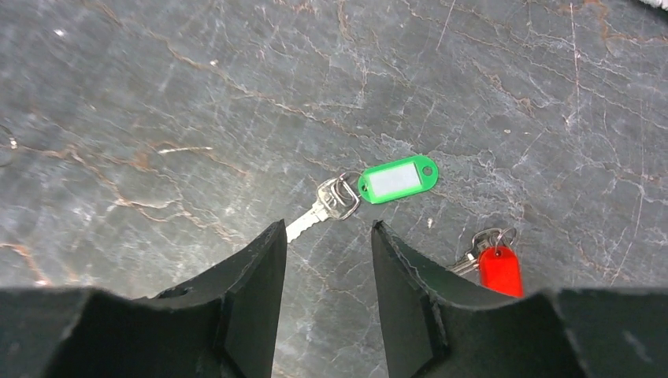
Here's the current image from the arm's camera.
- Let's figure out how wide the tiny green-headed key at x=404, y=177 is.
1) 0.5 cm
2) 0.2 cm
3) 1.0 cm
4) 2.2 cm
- 4
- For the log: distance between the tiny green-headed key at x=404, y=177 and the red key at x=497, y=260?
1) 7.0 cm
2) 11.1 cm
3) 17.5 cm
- 1
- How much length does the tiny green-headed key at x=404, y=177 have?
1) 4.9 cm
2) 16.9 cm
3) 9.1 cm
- 1
